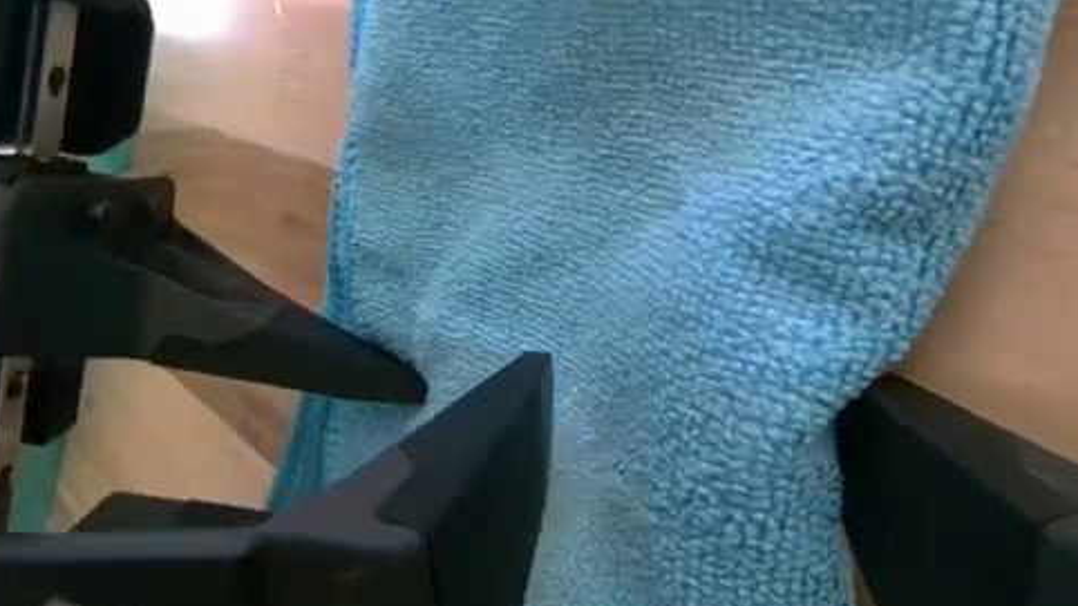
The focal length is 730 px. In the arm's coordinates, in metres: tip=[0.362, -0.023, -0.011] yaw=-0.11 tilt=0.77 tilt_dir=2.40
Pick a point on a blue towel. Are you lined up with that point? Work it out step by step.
Blue towel: at (698, 45)
Where the gripper would land if it went straight down: (695, 380)
Gap right in the image ≈ 0.000 m
Gap up in the image ≈ 0.052 m
Image right, in the arm's axes = (cos(yaw), sin(yaw)) = (cos(-0.11), sin(-0.11)) = (0.994, -0.110)
Image up, in the arm's axes = (-sin(yaw), cos(yaw)) = (0.110, 0.994)
Move = gap right * image right + gap up * image up = 0.000 * (0.994, -0.110) + 0.052 * (0.110, 0.994) = (0.006, 0.052) m
Target = tip + move = (0.362, -0.023) + (0.006, 0.052) = (0.368, 0.029) m
Distance to move = sqrt(0.006^2 + 0.052^2) = 0.052 m
Lined up (within 0.02 m)? 0.052 >= 0.02, so no
